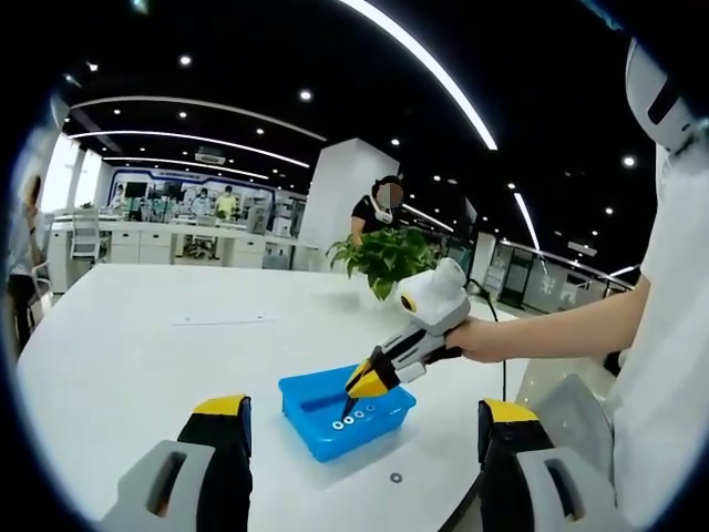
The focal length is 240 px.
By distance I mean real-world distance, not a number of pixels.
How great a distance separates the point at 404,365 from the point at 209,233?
2884 mm

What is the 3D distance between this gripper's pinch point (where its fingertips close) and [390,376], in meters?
0.15

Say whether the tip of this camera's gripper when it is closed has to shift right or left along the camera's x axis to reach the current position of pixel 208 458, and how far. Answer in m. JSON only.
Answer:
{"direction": "left", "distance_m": 0.055}

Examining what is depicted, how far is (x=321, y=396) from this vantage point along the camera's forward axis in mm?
333

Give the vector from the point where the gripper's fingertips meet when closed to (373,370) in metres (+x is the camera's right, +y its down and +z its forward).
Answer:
(0.003, 0.042, 0.156)

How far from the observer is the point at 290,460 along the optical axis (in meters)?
0.21

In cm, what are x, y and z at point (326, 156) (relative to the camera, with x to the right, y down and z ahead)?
(-71.1, -221.7, 346.4)

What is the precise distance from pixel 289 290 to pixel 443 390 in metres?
0.65

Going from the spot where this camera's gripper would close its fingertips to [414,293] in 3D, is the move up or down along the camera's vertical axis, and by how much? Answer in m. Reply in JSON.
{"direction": "up", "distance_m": 0.053}

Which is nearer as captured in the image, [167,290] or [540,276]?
[167,290]

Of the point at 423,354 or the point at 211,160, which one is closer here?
the point at 423,354

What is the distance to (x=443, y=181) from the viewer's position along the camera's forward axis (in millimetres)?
4062

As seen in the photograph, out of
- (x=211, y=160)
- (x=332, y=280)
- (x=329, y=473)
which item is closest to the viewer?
(x=329, y=473)

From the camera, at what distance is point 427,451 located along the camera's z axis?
26.7 centimetres

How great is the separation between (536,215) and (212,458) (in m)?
5.45

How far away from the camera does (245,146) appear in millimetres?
3780

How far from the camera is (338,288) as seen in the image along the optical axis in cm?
108.3

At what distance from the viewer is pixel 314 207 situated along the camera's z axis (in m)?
3.51

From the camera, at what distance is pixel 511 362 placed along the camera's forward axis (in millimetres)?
637

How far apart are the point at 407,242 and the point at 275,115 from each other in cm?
354.1

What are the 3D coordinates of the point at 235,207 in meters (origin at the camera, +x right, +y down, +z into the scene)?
(-3.173, -1.913, 4.694)

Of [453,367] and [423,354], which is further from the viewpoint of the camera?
[453,367]

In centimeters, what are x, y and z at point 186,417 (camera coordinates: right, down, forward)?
(-23.9, 17.0, 20.1)

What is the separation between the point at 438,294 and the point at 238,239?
2.71 meters

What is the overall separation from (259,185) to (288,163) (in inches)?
37.49

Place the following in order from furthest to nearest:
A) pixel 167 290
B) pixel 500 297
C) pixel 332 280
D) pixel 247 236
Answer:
1. pixel 500 297
2. pixel 247 236
3. pixel 332 280
4. pixel 167 290

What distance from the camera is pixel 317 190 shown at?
3514 millimetres
